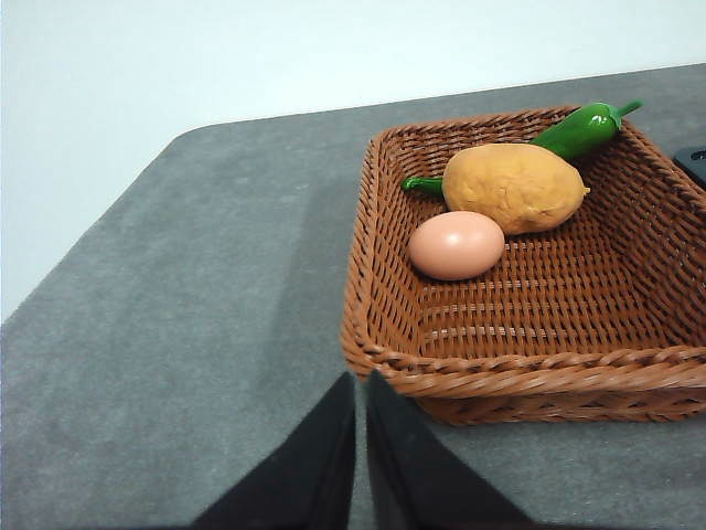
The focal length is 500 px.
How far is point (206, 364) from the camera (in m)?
0.306
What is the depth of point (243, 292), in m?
0.365
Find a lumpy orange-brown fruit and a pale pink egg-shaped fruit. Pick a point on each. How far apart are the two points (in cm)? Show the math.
Lumpy orange-brown fruit: at (513, 186), depth ≈ 32.1 cm
Pale pink egg-shaped fruit: at (458, 244), depth ≈ 30.1 cm
Gap in the image plane ≈ 5.5 cm
Depth gap = 32.1 - 30.1 = 2.0 cm
Total distance = √(gap in the image plane² + depth gap²) = √(5.5² + 2.0²) = 5.9 cm
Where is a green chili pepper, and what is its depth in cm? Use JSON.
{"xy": [579, 129], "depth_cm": 36.3}
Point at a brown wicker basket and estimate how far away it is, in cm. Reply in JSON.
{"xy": [386, 332], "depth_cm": 24.9}
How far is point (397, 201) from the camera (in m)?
0.373
